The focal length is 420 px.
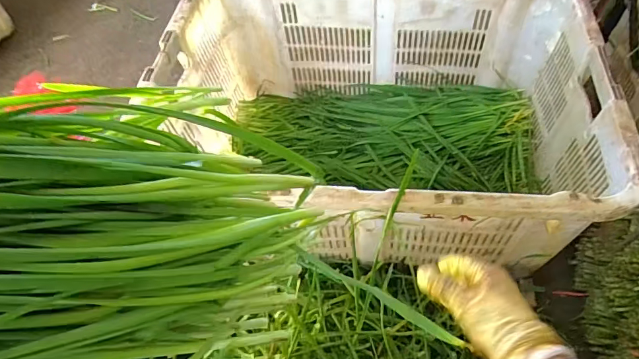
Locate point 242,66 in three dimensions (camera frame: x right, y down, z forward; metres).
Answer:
(-0.155, -0.240, 0.922)

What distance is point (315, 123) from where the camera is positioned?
88.0cm

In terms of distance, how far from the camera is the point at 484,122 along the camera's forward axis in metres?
0.80

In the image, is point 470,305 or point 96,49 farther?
point 96,49

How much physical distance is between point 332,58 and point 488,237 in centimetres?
51.3

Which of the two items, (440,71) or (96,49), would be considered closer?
(440,71)

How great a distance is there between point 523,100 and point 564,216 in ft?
1.45

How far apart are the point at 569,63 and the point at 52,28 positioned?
139.0 centimetres

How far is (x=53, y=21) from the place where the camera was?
4.466 feet

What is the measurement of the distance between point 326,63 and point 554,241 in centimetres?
57.6

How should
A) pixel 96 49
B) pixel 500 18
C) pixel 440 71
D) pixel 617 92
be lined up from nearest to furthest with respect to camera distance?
pixel 617 92 → pixel 500 18 → pixel 440 71 → pixel 96 49

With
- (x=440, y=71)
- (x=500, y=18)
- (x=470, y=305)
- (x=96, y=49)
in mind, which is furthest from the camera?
(x=96, y=49)

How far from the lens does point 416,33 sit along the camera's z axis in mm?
811

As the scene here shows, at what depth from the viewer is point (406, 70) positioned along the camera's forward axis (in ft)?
2.90

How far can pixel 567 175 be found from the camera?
65.1 centimetres

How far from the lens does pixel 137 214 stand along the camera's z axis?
208mm

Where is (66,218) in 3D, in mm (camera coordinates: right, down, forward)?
(-102, 16, 187)

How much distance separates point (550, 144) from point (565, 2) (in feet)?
0.80

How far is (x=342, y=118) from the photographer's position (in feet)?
2.88

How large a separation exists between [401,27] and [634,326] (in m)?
0.64

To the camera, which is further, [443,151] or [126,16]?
[126,16]

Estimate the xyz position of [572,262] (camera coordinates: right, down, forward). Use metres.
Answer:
(0.491, 0.160, 0.758)

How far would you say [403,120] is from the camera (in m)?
0.84
